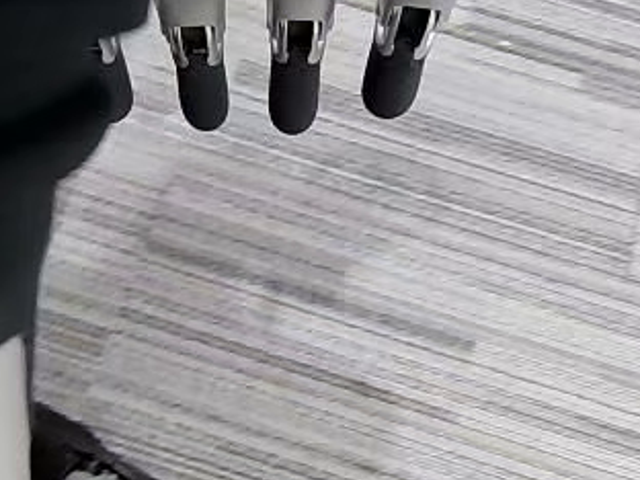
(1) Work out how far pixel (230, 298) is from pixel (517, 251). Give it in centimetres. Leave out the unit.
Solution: 27.9
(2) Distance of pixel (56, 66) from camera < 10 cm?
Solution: Yes
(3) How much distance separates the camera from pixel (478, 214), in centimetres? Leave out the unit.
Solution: 64.7
